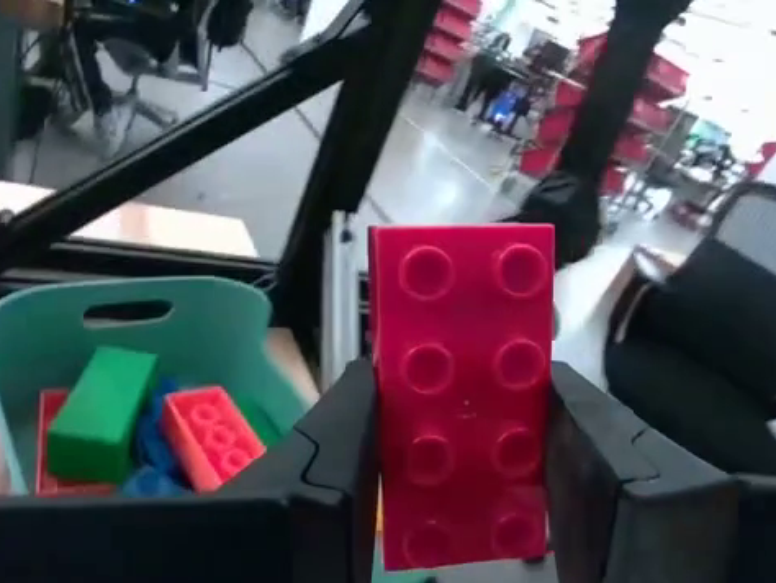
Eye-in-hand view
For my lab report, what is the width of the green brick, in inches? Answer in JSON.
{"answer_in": 1.2}
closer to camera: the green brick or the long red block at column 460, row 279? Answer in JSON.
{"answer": "long red block"}
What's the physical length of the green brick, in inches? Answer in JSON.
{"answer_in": 2.6}
